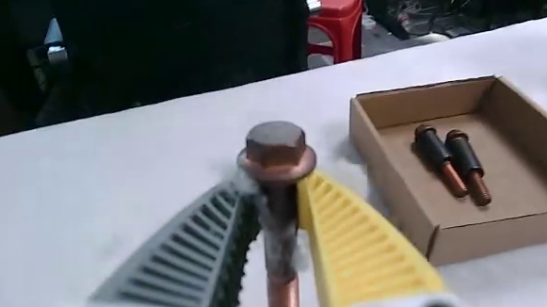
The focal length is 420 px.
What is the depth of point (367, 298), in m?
0.080
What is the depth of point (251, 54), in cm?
81.2
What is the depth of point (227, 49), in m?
0.782
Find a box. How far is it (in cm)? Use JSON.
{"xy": [538, 169], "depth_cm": 36.1}
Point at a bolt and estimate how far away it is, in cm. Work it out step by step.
Pixel: (430, 147)
Edges: (418, 126), (462, 197)
Apparent span = √((462 - 418)² + (197 - 126)²) = 84 px
Physical span ≈ 7.5 cm
Depth = focal length · physical span / apparent span = 420 · 7.5 / 84 = 37.5 cm
